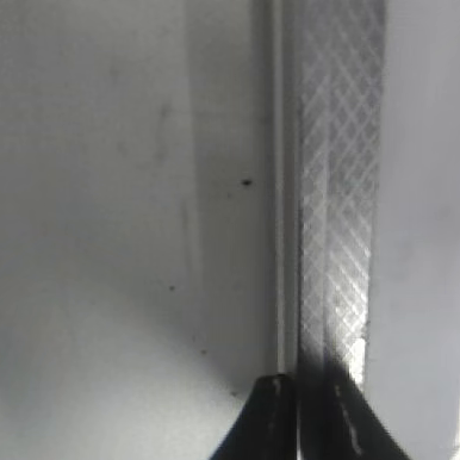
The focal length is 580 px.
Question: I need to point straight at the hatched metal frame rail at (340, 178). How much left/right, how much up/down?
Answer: right 0.8 cm / up 4.9 cm

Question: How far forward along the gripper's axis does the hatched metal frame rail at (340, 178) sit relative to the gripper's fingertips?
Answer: around 0.8 cm

